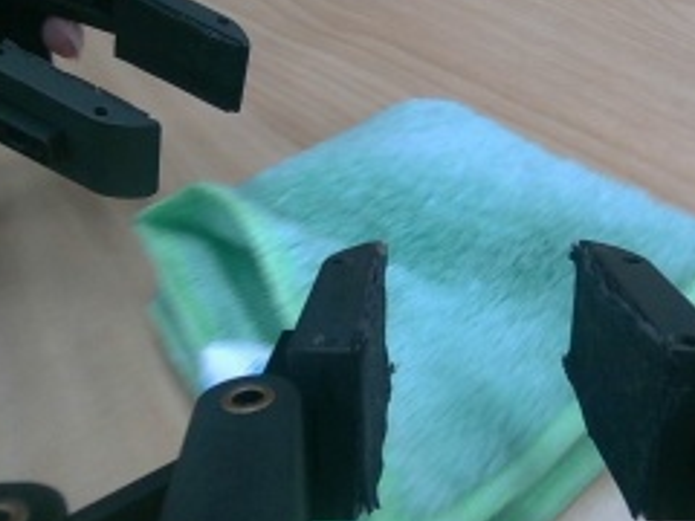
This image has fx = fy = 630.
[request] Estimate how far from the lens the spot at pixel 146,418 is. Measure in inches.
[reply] 7.3 inches
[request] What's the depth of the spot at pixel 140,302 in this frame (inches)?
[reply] 8.7 inches
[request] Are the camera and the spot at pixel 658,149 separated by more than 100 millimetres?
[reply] yes
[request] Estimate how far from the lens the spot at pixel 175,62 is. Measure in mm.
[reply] 182 millimetres
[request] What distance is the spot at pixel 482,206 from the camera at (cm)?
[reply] 17.1 centimetres
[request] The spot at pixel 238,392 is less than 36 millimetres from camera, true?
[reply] no
